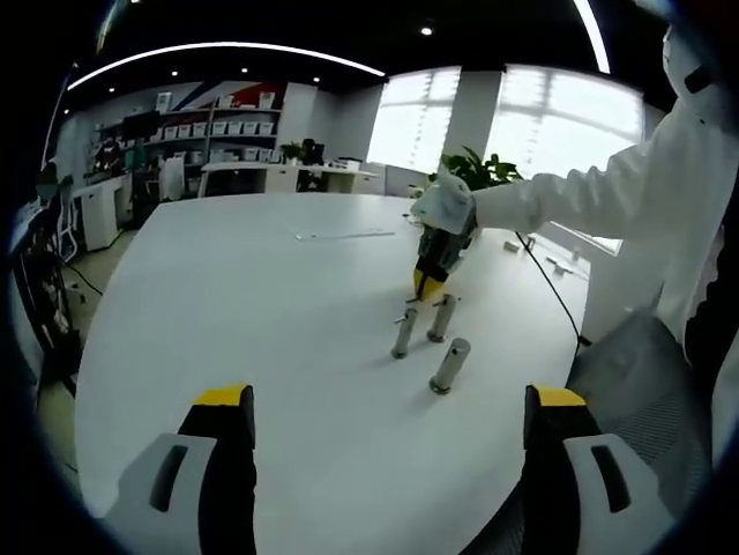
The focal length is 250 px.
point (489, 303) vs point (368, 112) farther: Point (368, 112).
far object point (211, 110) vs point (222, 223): Point (211, 110).
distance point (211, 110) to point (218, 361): 5449 mm.
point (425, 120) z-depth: 3099 mm.
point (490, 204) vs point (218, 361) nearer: Point (218, 361).
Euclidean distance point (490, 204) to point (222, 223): 638 mm.
